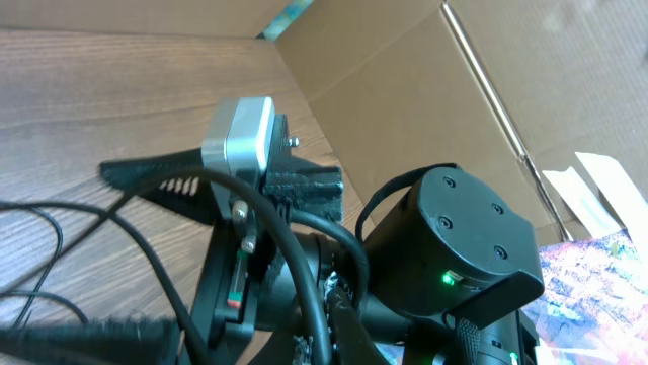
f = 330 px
the surface at (330, 257) depth value = 18.8 cm
lens-to-surface at (79, 149) distance = 49.9 cm
lens-to-surface at (605, 98) distance = 64.6 cm
proximity winner the surface at (372, 176) vs the surface at (37, 92) = the surface at (37, 92)
deeper object, the surface at (528, 110) vs the surface at (517, 271) = the surface at (528, 110)
